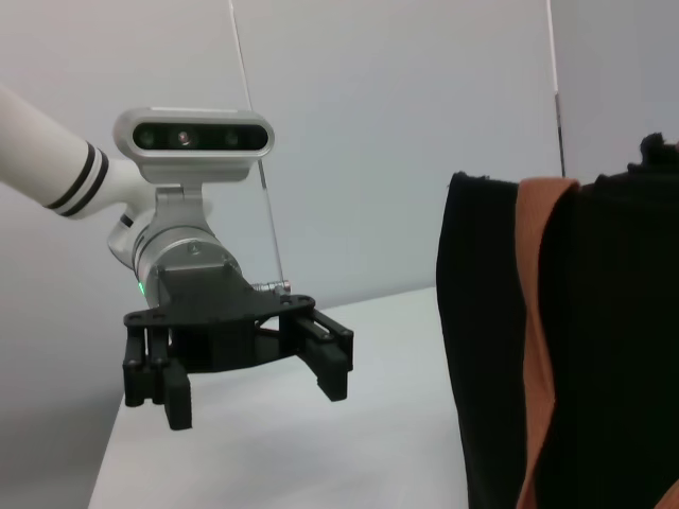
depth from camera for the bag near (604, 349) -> 25.4 cm.
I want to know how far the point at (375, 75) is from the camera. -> 81.9 cm.
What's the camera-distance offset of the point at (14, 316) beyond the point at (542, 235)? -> 50.6 cm.
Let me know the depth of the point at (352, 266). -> 85.9 cm.
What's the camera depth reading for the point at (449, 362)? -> 33.1 cm.
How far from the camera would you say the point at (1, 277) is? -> 77.4 cm.
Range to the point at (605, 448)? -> 25.6 cm.
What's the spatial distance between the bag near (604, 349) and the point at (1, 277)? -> 73.1 cm.
